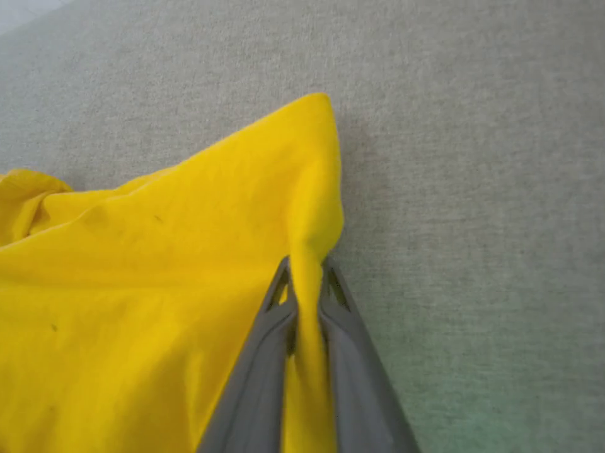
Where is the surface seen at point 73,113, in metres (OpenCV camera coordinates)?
(-0.149, -0.074, 0.200)

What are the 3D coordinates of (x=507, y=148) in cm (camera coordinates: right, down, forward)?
(7.4, -2.9, 11.0)

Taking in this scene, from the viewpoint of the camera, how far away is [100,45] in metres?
0.222

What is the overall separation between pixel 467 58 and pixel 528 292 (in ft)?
0.315

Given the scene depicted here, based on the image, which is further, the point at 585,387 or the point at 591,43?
the point at 591,43

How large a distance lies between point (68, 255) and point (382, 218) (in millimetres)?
133

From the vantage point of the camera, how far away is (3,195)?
5.94 inches

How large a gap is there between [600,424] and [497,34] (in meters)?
0.145

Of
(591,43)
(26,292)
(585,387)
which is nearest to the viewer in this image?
(585,387)

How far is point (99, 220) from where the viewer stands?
0.131 meters

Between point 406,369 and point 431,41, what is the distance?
135mm

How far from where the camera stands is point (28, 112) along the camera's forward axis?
0.737ft

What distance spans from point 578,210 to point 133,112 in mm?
214

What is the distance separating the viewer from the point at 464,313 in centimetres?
10.1

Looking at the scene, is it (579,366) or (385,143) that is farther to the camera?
(385,143)

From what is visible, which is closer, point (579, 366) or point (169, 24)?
point (579, 366)

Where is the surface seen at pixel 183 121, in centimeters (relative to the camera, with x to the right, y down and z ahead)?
(-6.3, -5.5, 16.3)

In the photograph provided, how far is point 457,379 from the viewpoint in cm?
9.8

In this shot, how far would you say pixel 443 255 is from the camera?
107mm

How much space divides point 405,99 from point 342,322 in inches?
3.93

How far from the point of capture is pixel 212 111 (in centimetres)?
15.9

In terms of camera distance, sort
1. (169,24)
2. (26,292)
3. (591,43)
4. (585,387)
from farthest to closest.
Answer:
(169,24), (26,292), (591,43), (585,387)

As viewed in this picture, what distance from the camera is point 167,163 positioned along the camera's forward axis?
0.516 ft
